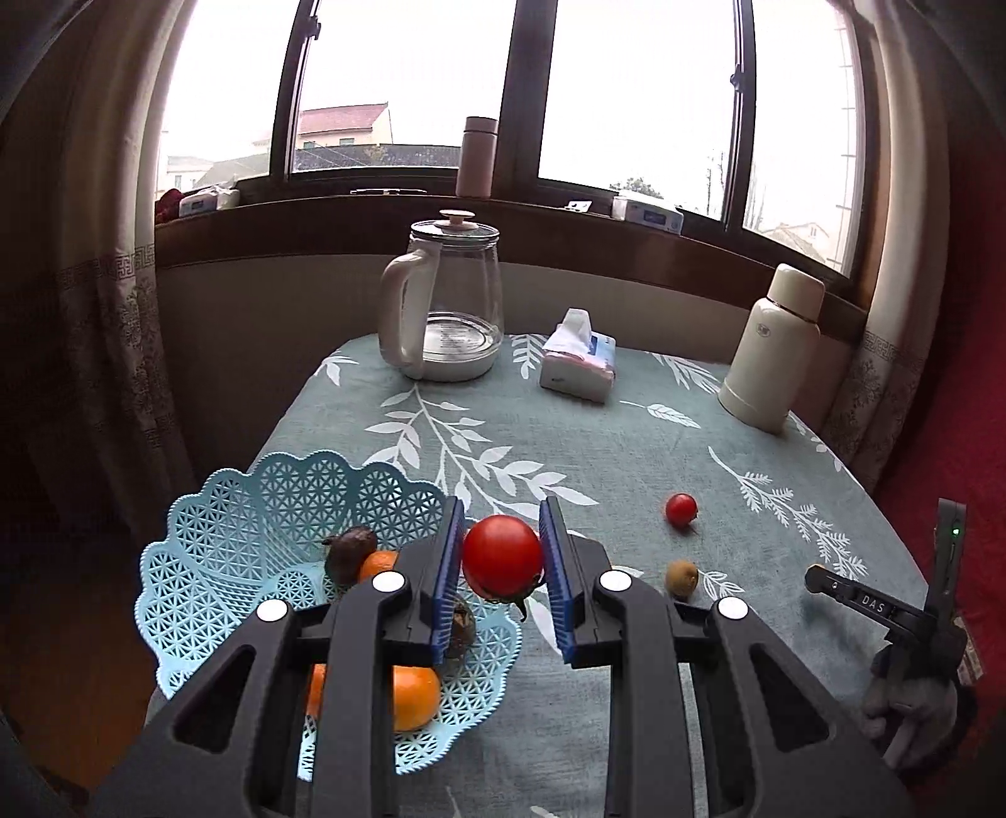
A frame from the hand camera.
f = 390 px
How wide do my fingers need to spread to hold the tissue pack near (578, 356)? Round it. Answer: About 9 centimetres, judging by the image.
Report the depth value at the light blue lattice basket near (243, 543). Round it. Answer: It's about 21 centimetres away.
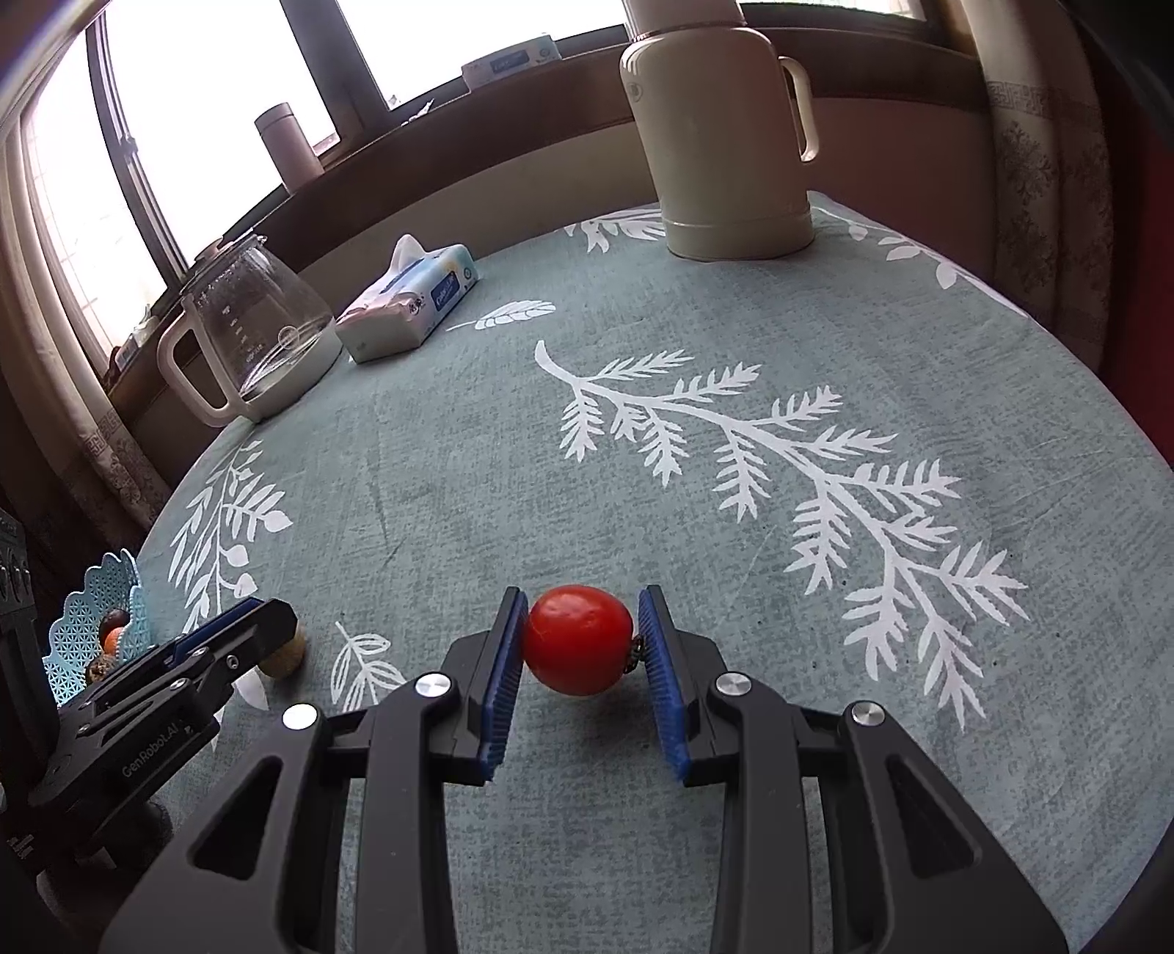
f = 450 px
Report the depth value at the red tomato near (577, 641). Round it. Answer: It's about 10 centimetres away.
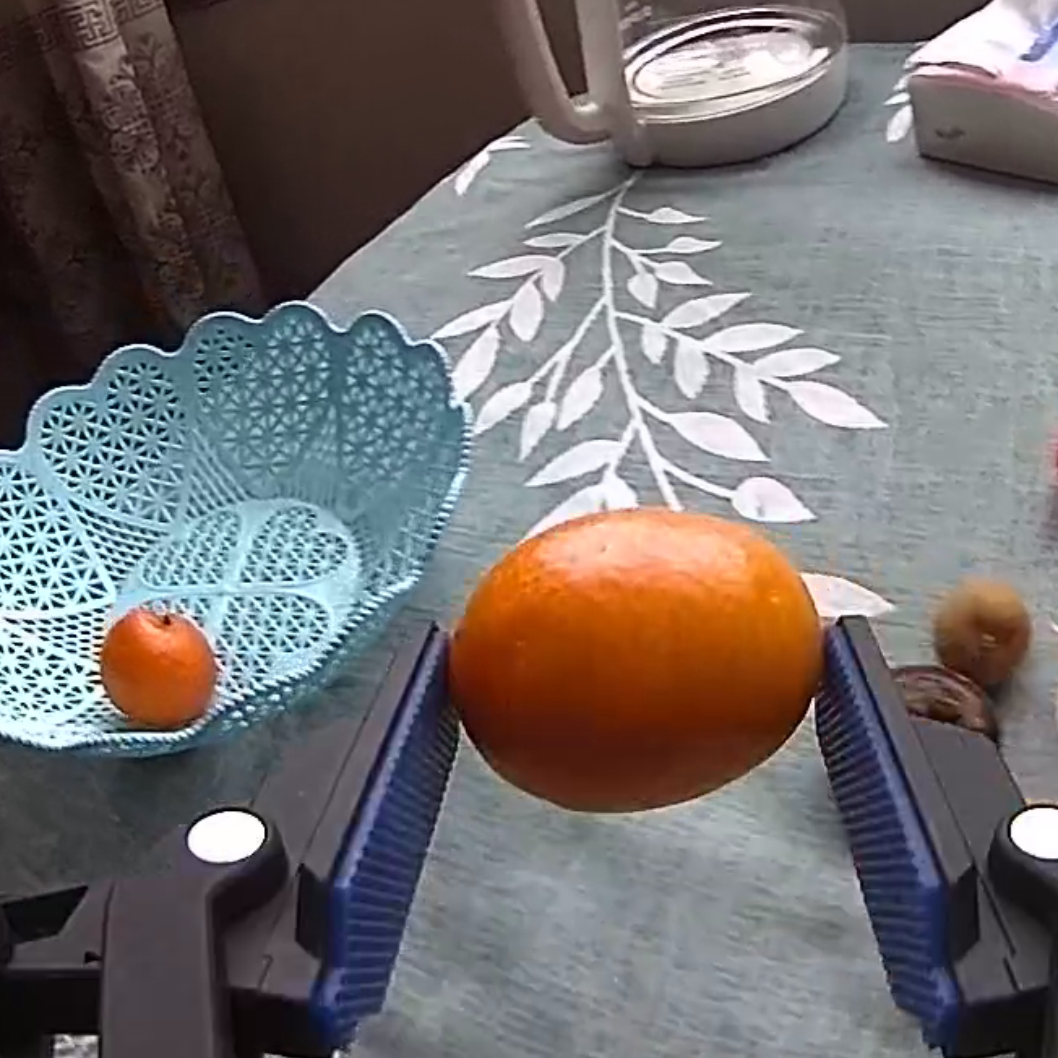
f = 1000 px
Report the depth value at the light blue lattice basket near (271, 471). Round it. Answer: It's about 39 centimetres away.
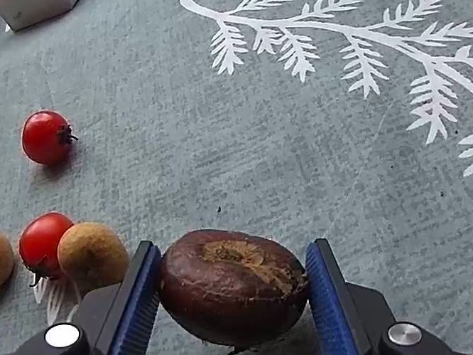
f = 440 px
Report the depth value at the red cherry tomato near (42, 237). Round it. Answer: It's about 17 centimetres away.
